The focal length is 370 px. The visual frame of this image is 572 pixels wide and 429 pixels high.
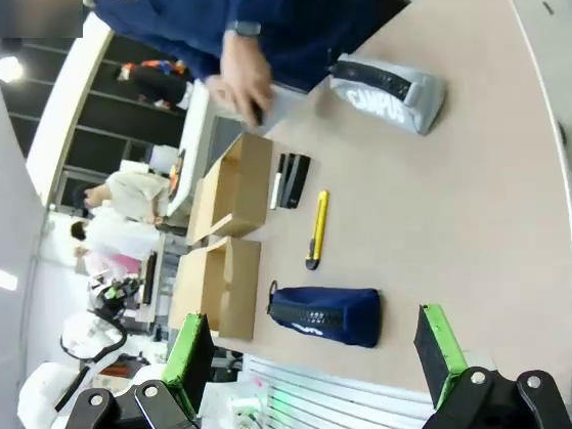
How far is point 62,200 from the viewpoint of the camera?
5220mm

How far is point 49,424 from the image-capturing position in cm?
73.5

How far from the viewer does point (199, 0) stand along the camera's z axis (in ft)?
2.314

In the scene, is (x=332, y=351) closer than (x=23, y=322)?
Yes

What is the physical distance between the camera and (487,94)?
39.5 cm

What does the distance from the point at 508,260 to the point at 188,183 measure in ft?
6.534

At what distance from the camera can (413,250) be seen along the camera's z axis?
1.525 feet

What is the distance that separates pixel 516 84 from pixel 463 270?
0.228 metres

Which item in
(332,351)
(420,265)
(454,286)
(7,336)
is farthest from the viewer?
(7,336)

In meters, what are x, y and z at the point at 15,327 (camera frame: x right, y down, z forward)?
(-3.735, 1.522, 4.007)

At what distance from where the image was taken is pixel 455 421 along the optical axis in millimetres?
77

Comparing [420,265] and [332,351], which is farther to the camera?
[332,351]

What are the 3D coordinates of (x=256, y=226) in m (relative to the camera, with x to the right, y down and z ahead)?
(-0.074, 0.030, 0.927)

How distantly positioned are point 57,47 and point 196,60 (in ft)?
19.250

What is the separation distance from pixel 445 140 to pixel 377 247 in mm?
183

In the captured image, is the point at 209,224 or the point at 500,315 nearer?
the point at 500,315

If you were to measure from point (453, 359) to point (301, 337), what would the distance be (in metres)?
0.593

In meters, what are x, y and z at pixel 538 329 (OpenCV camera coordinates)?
(0.241, 0.108, 0.285)

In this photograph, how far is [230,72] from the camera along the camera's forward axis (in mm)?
637

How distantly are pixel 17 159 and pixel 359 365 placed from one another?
14.775 ft

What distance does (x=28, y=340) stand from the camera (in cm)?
452.7

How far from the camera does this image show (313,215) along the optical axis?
28.34 inches

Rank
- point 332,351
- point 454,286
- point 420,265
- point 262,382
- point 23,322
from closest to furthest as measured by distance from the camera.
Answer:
point 454,286, point 420,265, point 332,351, point 262,382, point 23,322
